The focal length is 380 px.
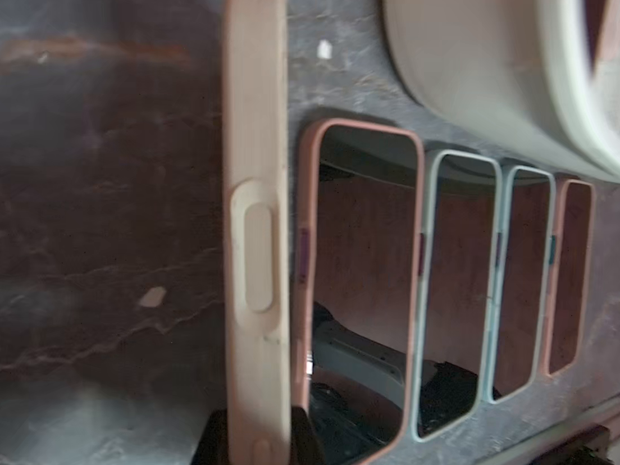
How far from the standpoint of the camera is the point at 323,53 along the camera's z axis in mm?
158

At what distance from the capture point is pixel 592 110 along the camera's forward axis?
0.126 m

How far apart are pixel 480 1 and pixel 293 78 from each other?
6.6cm

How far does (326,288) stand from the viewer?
164 millimetres

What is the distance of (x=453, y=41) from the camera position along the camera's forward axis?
0.144 m

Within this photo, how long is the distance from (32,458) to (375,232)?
14.8 centimetres

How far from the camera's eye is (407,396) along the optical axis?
211 mm

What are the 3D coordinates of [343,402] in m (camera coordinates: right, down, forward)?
(0.014, 0.072, 0.180)

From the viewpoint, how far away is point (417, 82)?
17.6 centimetres

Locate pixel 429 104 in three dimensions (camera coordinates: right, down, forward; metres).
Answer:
(0.056, -0.057, 0.187)

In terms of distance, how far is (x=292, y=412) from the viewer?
8.5 centimetres

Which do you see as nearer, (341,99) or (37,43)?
(37,43)

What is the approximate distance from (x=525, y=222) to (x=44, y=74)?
0.951 ft

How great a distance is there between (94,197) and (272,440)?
8.0 cm

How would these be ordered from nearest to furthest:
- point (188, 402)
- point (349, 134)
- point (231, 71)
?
point (231, 71)
point (188, 402)
point (349, 134)

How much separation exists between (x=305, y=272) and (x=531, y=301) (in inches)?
8.77

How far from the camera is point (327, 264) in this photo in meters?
0.163

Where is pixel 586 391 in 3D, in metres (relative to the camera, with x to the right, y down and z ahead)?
(0.288, 0.157, 0.454)

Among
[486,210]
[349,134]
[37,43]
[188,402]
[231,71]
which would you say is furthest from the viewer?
[486,210]

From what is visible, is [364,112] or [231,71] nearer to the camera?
[231,71]

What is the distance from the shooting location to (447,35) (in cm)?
14.5

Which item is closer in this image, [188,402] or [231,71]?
[231,71]

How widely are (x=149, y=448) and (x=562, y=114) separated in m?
0.170
